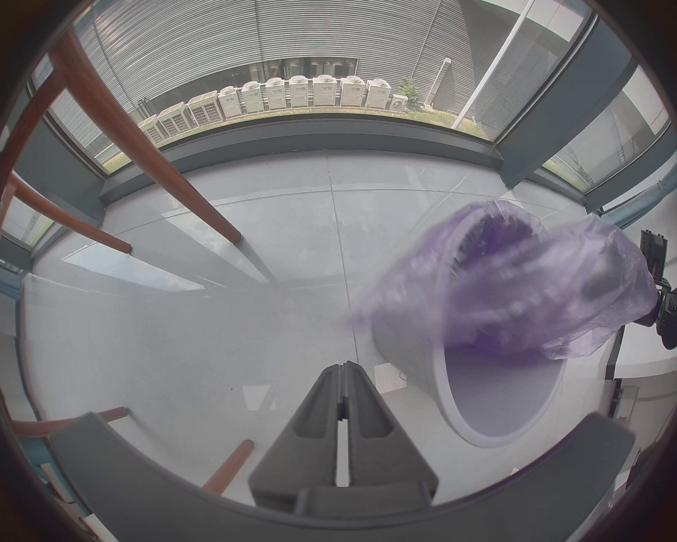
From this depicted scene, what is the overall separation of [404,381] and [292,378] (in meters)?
0.208

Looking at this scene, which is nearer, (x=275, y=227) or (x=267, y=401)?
(x=267, y=401)

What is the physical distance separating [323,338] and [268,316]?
0.106m

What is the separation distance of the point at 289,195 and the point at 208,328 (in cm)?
31.5

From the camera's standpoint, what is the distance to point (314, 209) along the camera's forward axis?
0.369 m

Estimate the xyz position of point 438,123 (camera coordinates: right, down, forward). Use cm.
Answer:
(30.7, -45.1, 41.7)

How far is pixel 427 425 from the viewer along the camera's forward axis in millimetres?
283

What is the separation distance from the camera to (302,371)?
0.294 metres

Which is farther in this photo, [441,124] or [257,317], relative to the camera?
[441,124]

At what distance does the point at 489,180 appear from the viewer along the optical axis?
46.6cm

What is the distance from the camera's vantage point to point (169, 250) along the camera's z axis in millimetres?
314

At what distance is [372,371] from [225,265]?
34.0cm

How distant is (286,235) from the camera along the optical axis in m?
0.349

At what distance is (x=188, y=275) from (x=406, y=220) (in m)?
0.479

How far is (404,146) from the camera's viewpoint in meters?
0.419

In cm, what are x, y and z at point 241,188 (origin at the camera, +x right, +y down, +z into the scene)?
(-22.0, -18.9, 36.4)

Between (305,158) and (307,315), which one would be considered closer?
(307,315)

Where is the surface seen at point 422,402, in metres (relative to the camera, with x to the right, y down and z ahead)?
(0.168, 0.259, 0.294)

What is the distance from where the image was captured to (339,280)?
1.111 feet

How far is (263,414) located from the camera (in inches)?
10.50

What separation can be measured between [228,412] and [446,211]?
65.0cm
